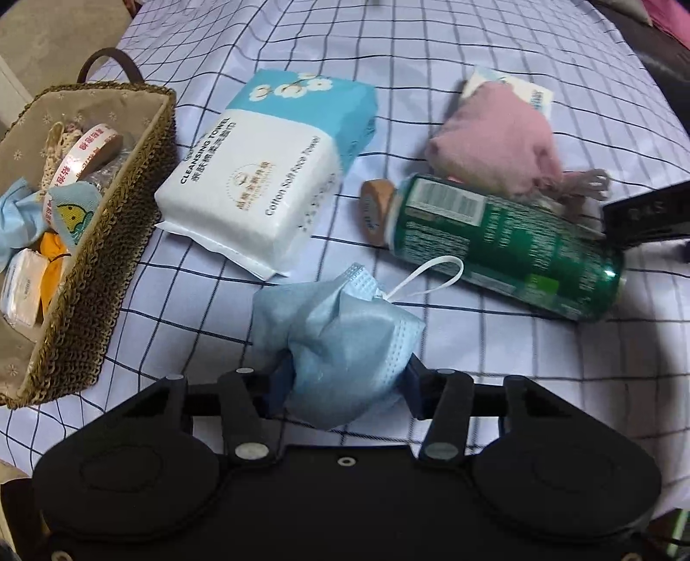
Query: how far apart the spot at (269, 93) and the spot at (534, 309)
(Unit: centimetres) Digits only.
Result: 23
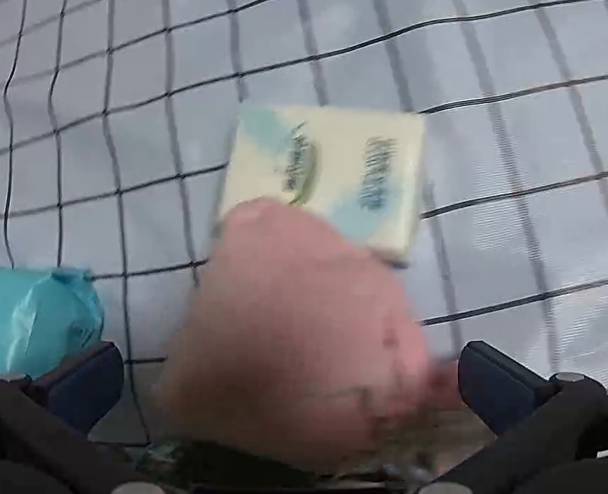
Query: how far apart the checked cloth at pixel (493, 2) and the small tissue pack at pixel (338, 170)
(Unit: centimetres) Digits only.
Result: 11
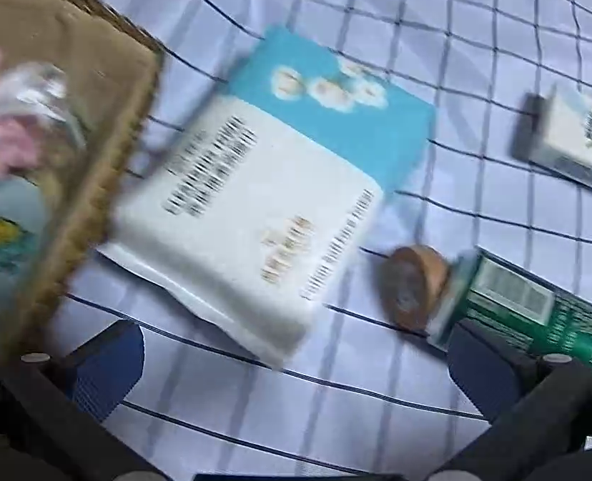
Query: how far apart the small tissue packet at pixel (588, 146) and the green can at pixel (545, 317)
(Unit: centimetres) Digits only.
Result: 12
